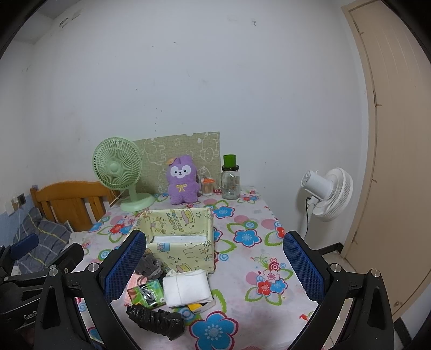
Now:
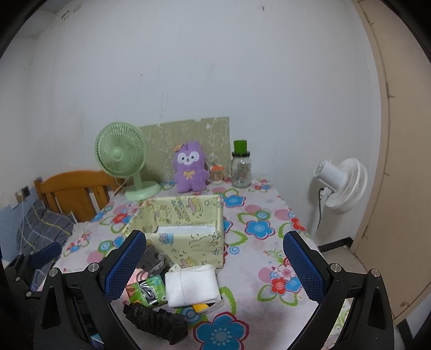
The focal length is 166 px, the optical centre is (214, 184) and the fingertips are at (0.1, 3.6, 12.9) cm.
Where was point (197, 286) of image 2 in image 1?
[191, 289]
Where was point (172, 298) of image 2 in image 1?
[169, 300]
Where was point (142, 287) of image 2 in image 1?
[143, 290]
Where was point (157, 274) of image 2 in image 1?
[156, 278]
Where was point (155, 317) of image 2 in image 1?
[154, 316]
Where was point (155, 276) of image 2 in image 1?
[154, 280]
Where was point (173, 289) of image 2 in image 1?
[170, 291]
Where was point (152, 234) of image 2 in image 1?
[150, 244]
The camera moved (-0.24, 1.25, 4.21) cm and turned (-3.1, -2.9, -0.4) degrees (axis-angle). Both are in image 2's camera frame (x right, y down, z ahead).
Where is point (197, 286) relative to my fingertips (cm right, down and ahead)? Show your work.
In image 1: (191, 289)
Lens distortion: too large to triangulate
Estimated depth ≈ 22.5 cm
Right of the camera ≈ -2.6 cm
Down from the camera ≈ 16.1 cm
From the fingertips = (right, down, depth) - fingertips = (-2.6, 16.1, 22.5) - (0.1, 3.6, 12.9) = (-2.7, 12.5, 9.6) cm
Is that point where the fingertips would close? no
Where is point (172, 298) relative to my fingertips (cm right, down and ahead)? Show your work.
In image 1: (169, 300)
Lens distortion: too large to triangulate
Estimated depth ≈ 21.1 cm
Right of the camera ≈ -6.7 cm
Down from the camera ≈ 18.1 cm
From the fingertips = (right, down, depth) - fingertips = (-6.7, 18.1, 21.1) - (0.1, 3.6, 12.9) = (-6.8, 14.5, 8.2) cm
Is that point where the fingertips would close? no
